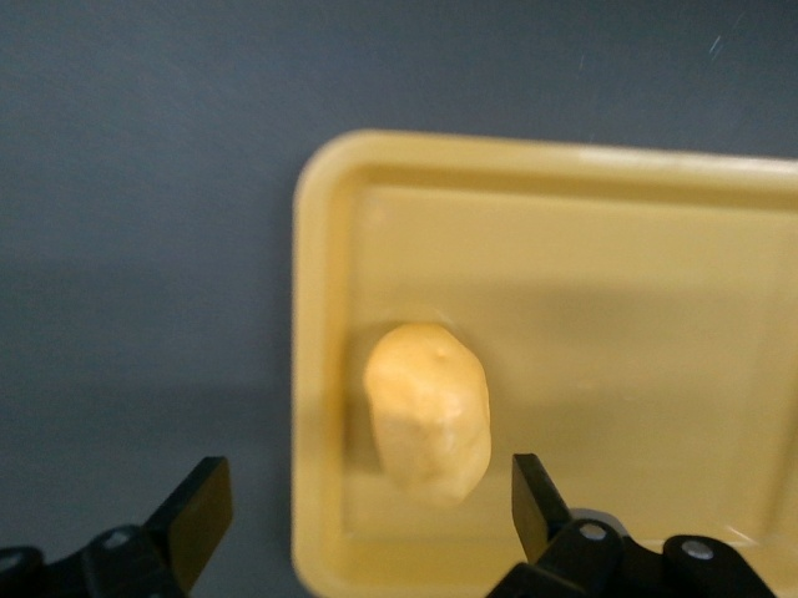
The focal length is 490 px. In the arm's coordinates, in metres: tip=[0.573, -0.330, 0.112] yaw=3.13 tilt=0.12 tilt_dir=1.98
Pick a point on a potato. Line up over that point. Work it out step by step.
Potato: at (425, 383)
Going straight down, the gripper lands at: (374, 402)
Error right in the image ≈ 0.025 m
Error up in the image ≈ 0.011 m
Image right, in the arm's axes = (cos(yaw), sin(yaw)) = (cos(3.13), sin(3.13)) = (-1.000, 0.012)
Image up, in the arm's axes = (-sin(yaw), cos(yaw)) = (-0.012, -1.000)
Move = error right · image right + error up · image up = 0.025 · (-1.000, 0.012) + 0.011 · (-0.012, -1.000) = (-0.025, -0.011) m
Goal = tip + move = (0.573, -0.330) + (-0.025, -0.011) = (0.548, -0.341) m
Length of the move = √((-0.025)² + (-0.011)²) = 0.027 m
Lined up already (within 0.02 m)? 0.027 ≥ 0.02, so no
